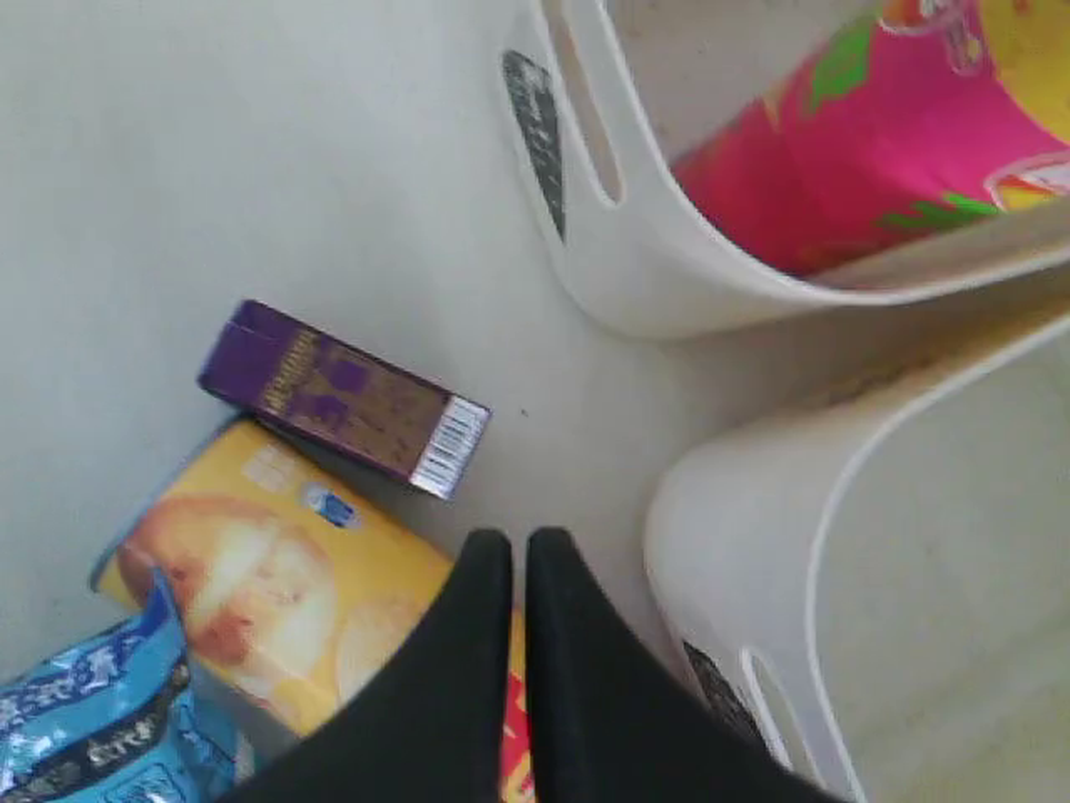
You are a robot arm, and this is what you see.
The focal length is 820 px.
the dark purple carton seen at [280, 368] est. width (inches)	1.2
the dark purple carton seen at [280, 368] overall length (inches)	3.3
